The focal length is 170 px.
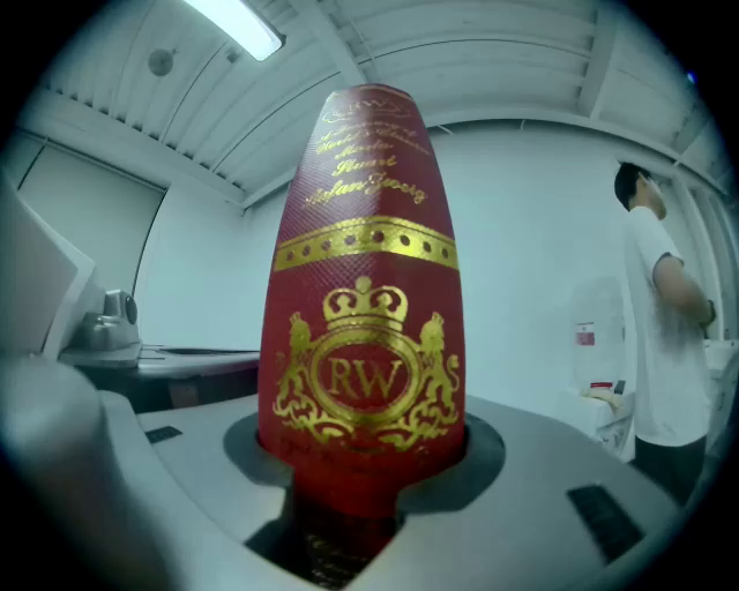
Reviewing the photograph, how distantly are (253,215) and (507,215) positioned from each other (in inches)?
101.00

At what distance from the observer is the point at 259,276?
156.5cm

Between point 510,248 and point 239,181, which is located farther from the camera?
point 239,181

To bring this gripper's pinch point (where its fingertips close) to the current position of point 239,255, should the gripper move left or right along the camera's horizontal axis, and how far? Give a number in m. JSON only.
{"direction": "left", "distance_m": 1.536}

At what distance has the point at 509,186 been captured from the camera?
84.2cm

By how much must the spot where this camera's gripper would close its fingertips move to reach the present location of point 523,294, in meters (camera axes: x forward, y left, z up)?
(0.642, -0.824, 0.059)

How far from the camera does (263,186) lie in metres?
1.563

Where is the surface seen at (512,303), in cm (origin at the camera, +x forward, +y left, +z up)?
(76.9, -75.1, -3.7)

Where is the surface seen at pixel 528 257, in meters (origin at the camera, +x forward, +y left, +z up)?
(0.761, -0.882, 0.211)

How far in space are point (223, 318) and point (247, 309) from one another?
385mm

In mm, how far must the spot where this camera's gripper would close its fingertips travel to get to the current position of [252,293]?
1874

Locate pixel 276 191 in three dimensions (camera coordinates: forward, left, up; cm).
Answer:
(174.4, 109.9, 124.5)

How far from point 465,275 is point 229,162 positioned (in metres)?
2.425

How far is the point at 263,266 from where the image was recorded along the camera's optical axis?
1.557 meters

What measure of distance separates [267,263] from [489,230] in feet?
5.967

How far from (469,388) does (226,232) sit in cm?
263.0

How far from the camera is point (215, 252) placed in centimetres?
152.7

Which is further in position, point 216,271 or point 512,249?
point 216,271

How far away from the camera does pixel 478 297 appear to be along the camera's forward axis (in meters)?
0.848

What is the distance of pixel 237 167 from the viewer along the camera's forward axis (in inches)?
53.76

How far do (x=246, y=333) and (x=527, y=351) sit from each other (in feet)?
7.200

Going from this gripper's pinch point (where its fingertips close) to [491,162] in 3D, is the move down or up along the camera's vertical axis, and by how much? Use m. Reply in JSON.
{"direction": "up", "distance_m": 1.002}

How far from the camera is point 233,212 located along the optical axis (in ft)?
5.497

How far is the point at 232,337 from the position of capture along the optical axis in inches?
62.09

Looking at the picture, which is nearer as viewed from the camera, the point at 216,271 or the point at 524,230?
the point at 524,230
